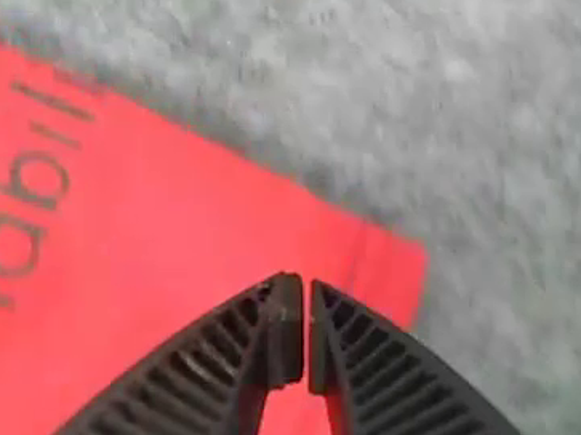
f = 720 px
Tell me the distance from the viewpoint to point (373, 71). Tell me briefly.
17.0 cm or so.
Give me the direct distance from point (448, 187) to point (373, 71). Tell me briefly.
Around 3.4 cm, point to point.
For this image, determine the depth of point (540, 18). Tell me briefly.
About 17.2 cm from the camera.
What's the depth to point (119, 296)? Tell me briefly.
Roughly 16.6 cm from the viewpoint.
